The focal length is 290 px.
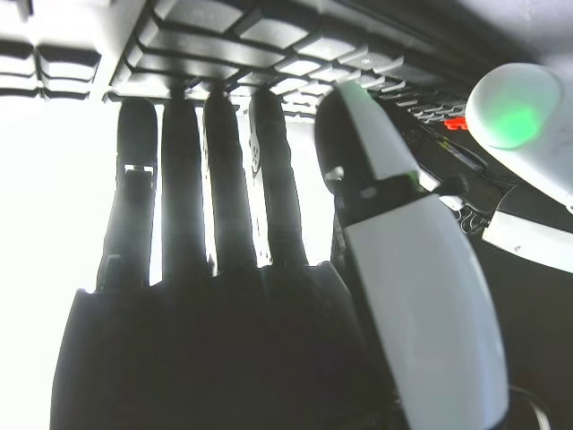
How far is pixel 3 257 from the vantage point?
319 mm

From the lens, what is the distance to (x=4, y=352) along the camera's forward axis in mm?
350
